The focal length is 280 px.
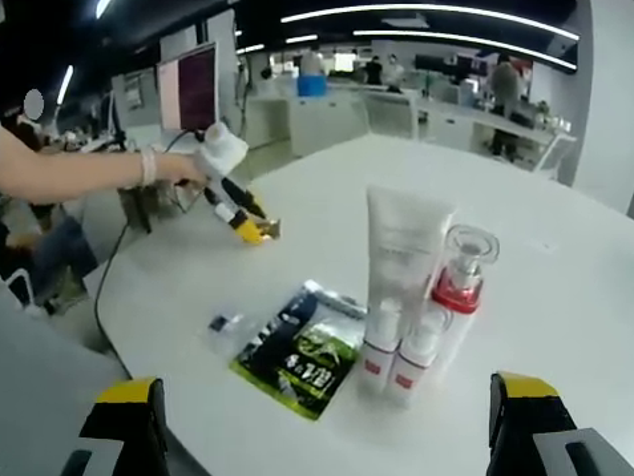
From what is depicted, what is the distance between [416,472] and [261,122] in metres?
3.713

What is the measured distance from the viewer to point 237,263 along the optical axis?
1.411ft

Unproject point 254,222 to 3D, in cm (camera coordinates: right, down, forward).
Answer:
(-10.8, -2.7, 48.0)

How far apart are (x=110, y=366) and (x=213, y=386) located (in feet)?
0.478

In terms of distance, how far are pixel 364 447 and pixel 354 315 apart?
0.160 meters

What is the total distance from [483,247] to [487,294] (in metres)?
0.233

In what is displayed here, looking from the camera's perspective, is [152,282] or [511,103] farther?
[511,103]

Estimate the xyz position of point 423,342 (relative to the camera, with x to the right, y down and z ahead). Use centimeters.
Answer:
(7.3, 7.1, 17.4)

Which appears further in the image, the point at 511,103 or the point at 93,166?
the point at 511,103

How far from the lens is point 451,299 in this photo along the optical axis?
0.573ft

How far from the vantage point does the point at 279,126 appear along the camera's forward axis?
3495 millimetres

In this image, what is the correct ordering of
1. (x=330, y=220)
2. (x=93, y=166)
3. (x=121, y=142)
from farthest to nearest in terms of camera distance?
(x=121, y=142) > (x=330, y=220) > (x=93, y=166)

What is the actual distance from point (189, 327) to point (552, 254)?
63.4 centimetres

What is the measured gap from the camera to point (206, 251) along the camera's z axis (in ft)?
1.512

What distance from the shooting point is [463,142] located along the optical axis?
1.978m

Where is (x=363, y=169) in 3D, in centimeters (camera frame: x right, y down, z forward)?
(12.8, -19.2, 76.6)

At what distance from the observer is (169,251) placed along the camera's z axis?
1.530 feet

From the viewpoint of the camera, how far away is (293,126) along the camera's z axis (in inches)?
113.23

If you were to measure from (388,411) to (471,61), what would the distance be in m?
5.010

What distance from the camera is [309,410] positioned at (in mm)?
230

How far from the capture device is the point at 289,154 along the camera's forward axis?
320.3cm

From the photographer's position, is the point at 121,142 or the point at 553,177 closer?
the point at 121,142

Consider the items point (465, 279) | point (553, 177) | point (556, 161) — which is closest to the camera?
point (465, 279)
